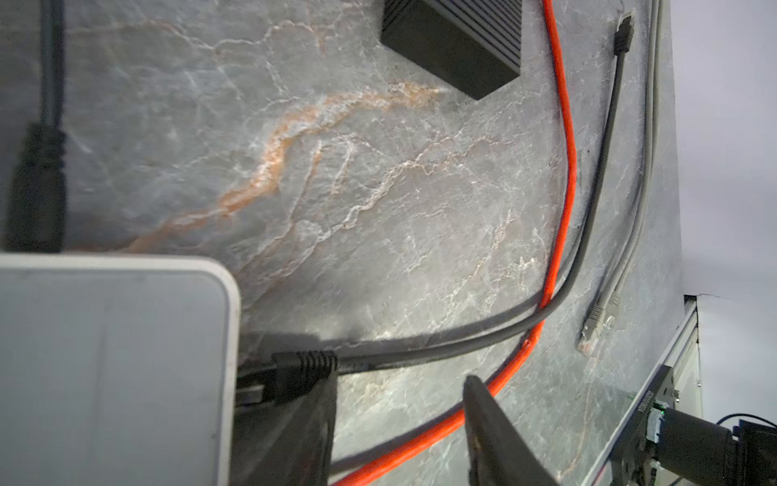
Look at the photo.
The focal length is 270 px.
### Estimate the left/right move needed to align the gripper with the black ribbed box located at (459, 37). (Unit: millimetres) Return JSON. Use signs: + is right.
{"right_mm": 31}

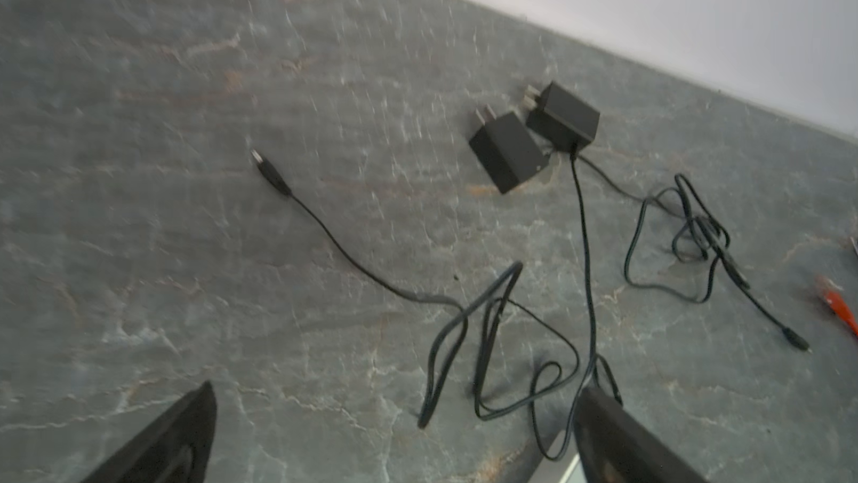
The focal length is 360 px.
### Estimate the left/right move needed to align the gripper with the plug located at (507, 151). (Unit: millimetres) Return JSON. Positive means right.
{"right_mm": 93}

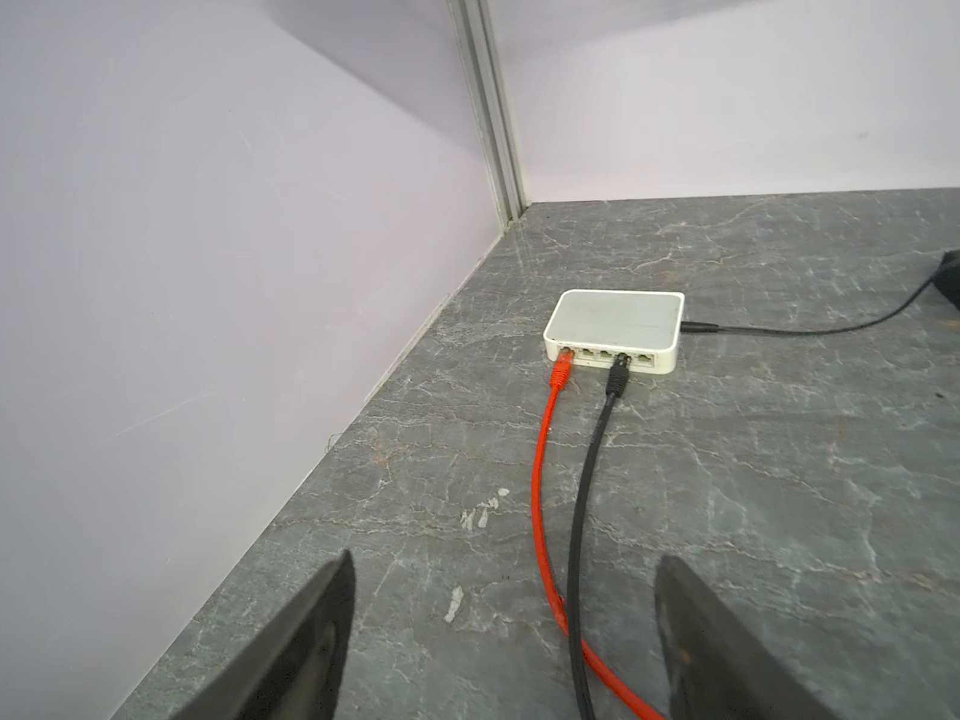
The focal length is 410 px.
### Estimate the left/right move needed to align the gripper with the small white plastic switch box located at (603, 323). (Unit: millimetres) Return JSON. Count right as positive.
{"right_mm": 95}

